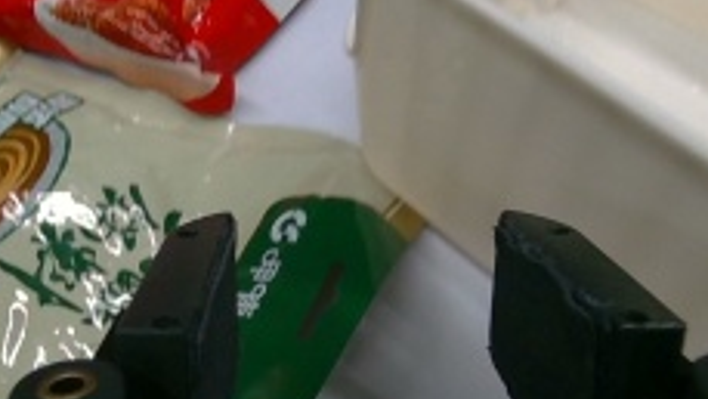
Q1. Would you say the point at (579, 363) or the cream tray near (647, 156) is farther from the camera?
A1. cream tray near (647, 156)

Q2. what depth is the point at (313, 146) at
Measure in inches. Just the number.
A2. 8.7

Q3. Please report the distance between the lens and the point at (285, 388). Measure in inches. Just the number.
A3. 6.3

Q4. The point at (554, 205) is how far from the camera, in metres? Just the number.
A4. 0.146

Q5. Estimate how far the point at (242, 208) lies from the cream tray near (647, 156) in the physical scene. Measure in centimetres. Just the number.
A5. 12.3

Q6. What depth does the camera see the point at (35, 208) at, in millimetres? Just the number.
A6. 194

